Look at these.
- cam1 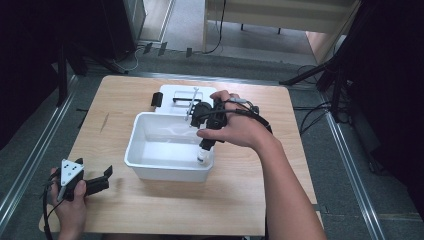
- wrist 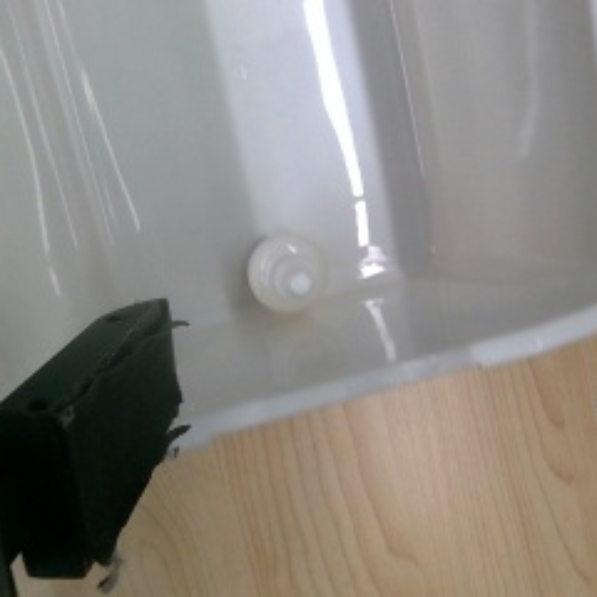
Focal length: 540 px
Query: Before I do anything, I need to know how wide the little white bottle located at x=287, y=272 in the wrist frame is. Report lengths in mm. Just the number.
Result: 35
